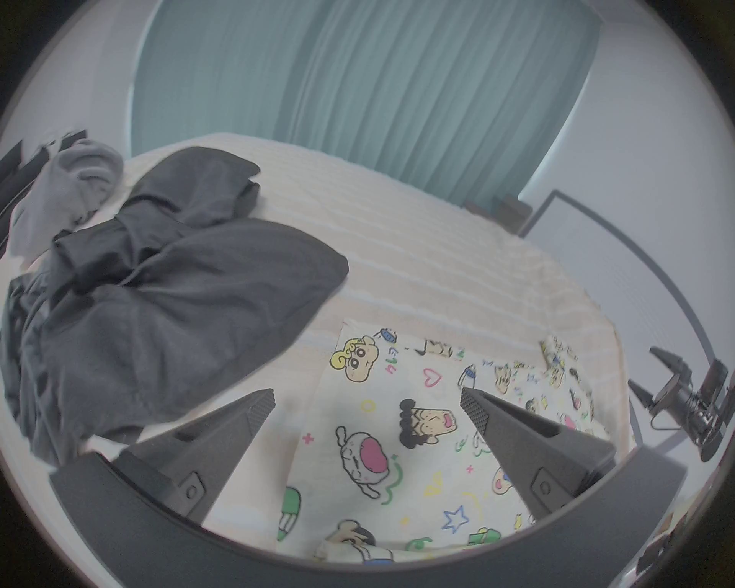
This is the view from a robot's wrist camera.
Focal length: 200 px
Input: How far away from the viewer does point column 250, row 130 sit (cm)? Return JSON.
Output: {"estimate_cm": 94.6}
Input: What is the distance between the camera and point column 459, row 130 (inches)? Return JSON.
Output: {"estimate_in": 38.5}
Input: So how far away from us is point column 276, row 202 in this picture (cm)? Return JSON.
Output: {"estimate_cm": 34.7}
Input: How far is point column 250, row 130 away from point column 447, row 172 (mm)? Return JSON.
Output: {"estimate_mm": 1355}
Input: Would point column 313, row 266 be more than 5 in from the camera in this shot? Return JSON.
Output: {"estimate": true}
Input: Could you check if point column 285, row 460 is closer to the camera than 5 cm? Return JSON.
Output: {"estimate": false}
